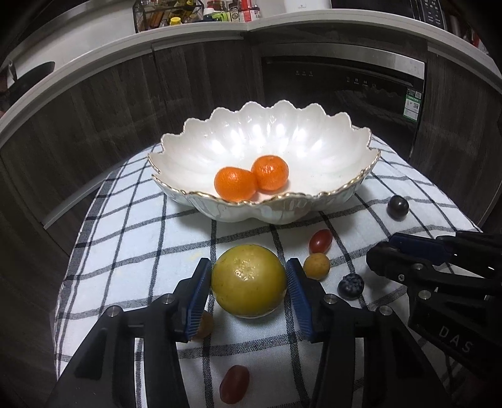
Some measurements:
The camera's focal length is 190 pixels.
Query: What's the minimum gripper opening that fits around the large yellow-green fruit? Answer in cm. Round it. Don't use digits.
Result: four centimetres
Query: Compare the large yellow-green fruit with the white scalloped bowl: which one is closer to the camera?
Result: the large yellow-green fruit
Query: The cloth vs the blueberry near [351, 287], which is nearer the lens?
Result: the blueberry
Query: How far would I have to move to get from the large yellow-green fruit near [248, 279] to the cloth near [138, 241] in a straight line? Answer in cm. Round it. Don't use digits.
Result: sixteen centimetres
